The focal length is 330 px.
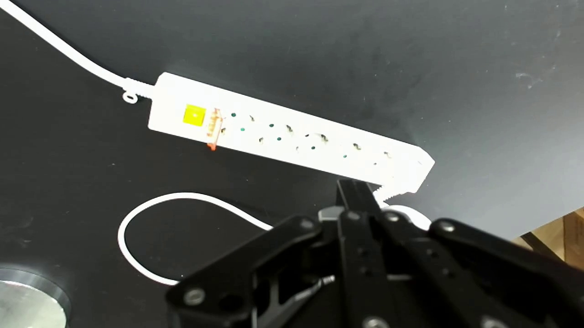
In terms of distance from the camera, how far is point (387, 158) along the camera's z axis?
408mm

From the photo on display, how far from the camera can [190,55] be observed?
0.336 meters

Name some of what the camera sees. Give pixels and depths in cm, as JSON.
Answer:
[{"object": "strip", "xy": [299, 133], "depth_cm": 36.9}, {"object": "bench", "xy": [319, 54], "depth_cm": 35.7}]

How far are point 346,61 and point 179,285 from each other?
1.065 ft

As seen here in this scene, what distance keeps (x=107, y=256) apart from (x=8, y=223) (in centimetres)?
11.5

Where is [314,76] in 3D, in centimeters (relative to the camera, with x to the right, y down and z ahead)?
(2.2, -9.8, 36.8)

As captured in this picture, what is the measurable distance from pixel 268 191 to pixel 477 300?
0.366 meters

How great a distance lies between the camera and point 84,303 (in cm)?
48.1

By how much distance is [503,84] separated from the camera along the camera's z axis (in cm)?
41.4

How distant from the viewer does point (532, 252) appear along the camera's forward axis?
4.25 inches

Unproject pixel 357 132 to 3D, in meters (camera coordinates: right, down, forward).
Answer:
(0.076, -0.039, 0.399)

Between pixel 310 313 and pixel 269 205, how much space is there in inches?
14.45

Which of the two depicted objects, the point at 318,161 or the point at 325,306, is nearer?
the point at 325,306

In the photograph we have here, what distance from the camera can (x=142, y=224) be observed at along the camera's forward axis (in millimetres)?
429

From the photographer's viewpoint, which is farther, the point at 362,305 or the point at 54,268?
the point at 54,268

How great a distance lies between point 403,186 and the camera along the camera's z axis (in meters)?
0.413

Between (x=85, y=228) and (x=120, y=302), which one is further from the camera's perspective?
(x=120, y=302)

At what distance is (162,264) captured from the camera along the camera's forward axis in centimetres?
46.8
